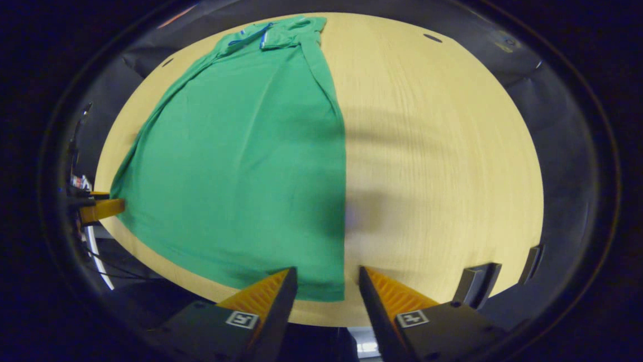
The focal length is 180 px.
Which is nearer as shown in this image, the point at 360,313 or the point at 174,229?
the point at 360,313

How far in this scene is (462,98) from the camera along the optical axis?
6.63 inches

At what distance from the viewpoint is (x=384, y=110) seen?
16.3 cm

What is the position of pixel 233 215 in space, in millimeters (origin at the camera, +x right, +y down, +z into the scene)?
(-78, 33, 142)

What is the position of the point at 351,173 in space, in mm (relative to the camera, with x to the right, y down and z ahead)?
(24, -7, 147)

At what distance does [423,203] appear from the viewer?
0.136 m

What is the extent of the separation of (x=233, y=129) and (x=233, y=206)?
0.288 ft

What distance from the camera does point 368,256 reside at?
0.421 feet

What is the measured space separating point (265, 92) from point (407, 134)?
157mm

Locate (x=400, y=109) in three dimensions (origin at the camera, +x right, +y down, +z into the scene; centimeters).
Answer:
(8.1, -8.6, 16.3)

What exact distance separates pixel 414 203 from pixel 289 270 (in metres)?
0.121

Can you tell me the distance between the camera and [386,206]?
0.138 metres

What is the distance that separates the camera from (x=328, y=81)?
0.170 metres

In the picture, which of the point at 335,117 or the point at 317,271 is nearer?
the point at 317,271

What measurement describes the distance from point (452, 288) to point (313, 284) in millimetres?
139

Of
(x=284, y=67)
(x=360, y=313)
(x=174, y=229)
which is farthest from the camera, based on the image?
(x=284, y=67)

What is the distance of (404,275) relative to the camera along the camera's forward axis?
121 millimetres

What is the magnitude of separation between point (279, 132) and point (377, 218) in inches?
4.72

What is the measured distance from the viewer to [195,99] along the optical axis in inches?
7.13

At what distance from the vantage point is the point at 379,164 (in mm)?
148

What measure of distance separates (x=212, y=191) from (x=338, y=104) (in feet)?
0.506

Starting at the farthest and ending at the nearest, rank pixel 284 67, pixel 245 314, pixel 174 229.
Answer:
pixel 284 67 → pixel 174 229 → pixel 245 314

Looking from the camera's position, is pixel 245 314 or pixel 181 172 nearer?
pixel 245 314
